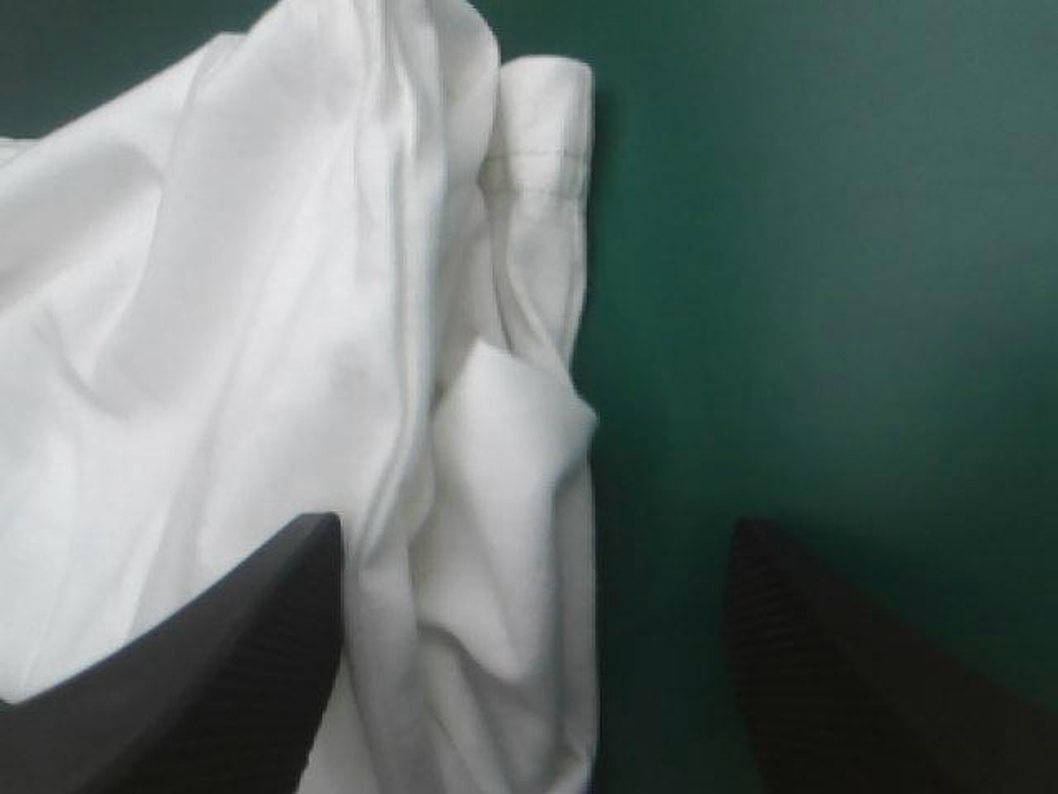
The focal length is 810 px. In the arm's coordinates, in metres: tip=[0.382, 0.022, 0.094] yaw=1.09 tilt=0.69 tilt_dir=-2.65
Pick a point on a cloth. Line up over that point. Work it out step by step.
Cloth: pixel (351, 379)
Where the gripper would land: (535, 573)
Gap right in the picture ≈ -0.024 m
Gap up in the picture ≈ 0.029 m
Picture right, in the arm's axes = (cos(yaw), sin(yaw)) = (cos(1.09), sin(1.09)) = (0.462, 0.887)
Picture up, in the arm's axes = (-sin(yaw), cos(yaw)) = (-0.887, 0.462)
Move = gap right · picture right + gap up · picture up = -0.024 · (0.462, 0.887) + 0.029 · (-0.887, 0.462) = (-0.037, -0.008) m
New position = tip + move = (0.382, 0.022) + (-0.037, -0.008) = (0.345, 0.014) m
Length of the move = √((-0.037)² + (-0.008)²) = 0.038 m
Lined up before moving (within 0.02 m)? 0.038 ≥ 0.02, so no
